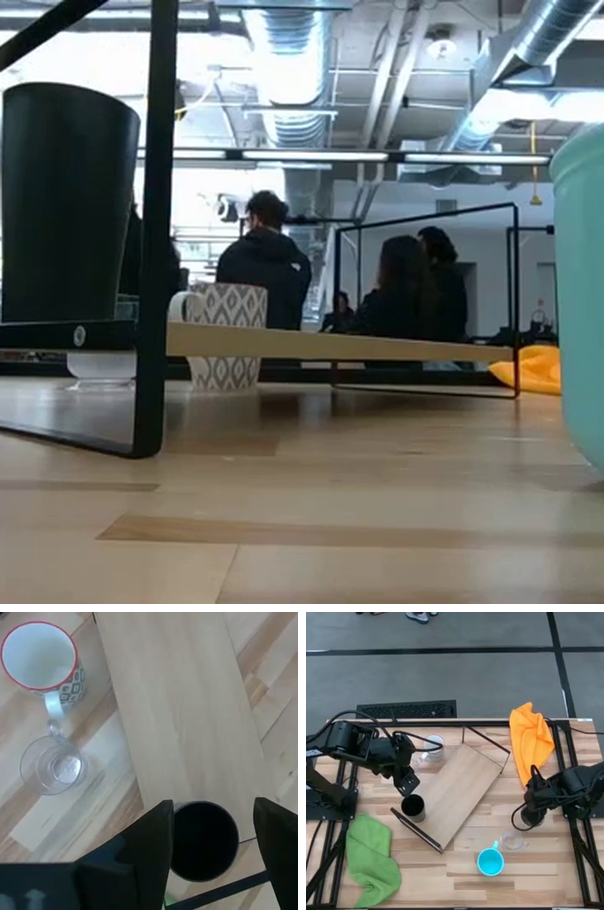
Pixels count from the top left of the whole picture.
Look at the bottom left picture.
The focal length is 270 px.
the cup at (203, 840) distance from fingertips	7.1 in.
